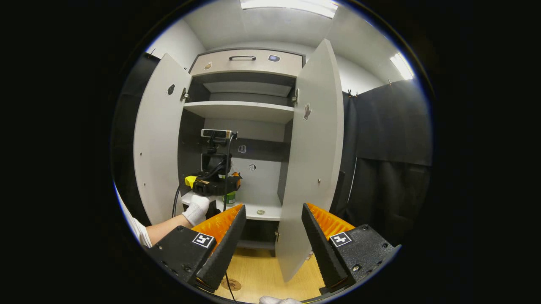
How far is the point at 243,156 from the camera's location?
2.208 feet

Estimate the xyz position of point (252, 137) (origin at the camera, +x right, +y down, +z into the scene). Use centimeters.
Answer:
(-9.6, -14.5, 65.9)

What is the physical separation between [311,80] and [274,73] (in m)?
0.195

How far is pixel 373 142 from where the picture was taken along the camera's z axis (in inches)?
32.78

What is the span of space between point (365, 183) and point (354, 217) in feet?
1.295

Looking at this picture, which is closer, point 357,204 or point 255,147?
point 255,147

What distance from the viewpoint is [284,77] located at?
39.6 cm

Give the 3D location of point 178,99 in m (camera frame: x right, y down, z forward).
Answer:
(-0.362, -0.280, 0.325)

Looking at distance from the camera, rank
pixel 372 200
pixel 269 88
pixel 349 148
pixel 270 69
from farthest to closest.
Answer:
pixel 349 148
pixel 372 200
pixel 269 88
pixel 270 69

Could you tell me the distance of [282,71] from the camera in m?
0.360

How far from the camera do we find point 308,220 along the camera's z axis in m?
0.115

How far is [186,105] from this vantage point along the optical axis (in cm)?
36.6

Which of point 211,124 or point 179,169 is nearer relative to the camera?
point 179,169

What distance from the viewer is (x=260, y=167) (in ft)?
2.255

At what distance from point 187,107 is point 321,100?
48.3 cm

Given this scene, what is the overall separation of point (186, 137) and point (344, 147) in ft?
3.933

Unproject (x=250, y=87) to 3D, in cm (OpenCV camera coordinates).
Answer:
(-10.1, -41.5, 51.0)

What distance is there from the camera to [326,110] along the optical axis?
8.24 inches

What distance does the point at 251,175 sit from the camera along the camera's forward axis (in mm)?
689

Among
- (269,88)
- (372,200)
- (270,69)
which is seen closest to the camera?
(270,69)

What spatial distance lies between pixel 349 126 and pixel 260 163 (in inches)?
37.78

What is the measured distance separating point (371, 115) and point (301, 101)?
101.5cm

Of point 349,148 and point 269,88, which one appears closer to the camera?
point 269,88
